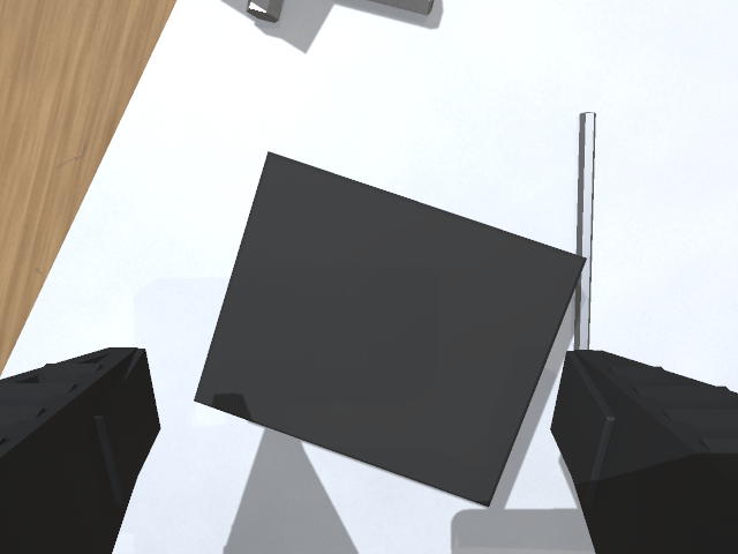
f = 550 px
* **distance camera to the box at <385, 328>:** 11.0 cm
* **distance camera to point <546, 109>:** 12.3 cm
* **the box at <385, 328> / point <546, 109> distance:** 6.2 cm
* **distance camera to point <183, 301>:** 13.6 cm
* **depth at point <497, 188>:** 12.6 cm
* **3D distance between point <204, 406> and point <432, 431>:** 6.1 cm
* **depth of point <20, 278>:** 14.0 cm
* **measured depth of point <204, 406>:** 13.9 cm
